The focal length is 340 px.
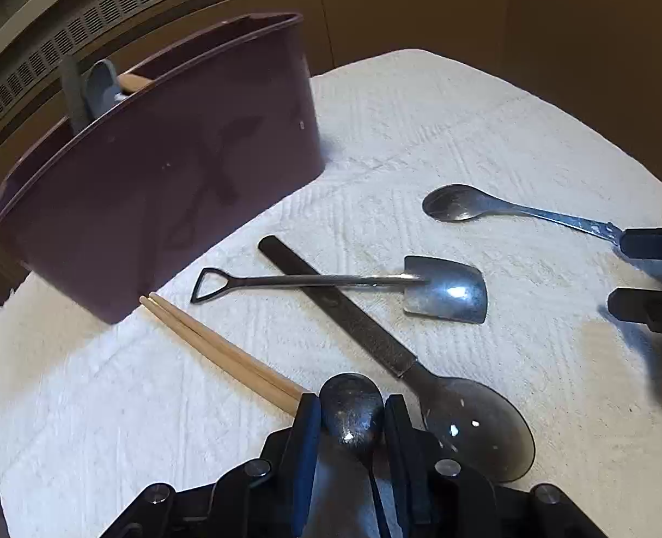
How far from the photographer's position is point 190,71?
0.119m

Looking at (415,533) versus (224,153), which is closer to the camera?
(415,533)

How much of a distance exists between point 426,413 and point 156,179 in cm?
15.9

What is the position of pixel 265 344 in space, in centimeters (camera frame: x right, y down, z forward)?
(-3.0, 3.4, 15.0)

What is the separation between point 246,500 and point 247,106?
0.162 meters

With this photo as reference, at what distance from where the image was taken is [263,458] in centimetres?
8.1

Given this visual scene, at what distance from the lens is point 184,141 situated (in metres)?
0.141

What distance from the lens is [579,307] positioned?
133 mm

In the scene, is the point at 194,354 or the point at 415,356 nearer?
the point at 415,356

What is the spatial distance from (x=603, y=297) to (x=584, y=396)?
58mm

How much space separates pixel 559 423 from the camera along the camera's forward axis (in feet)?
0.345

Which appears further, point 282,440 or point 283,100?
point 283,100

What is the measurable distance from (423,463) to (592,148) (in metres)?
0.278

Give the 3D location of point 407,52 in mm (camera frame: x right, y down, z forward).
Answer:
(84, -263, 333)

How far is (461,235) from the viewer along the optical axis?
0.167 meters

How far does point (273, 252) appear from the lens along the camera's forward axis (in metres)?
0.177

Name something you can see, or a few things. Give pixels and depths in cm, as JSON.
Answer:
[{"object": "small metal spoon", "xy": [352, 416], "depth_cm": 10.8}, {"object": "large dark spoon", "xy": [469, 433], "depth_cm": 10.4}, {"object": "purple caddy", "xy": [159, 181], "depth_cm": 14.5}, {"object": "chopsticks", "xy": [224, 351], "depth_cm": 14.9}, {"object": "white-clothed desk", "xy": [83, 427], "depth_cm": 13.9}]

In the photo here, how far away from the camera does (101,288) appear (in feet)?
0.508
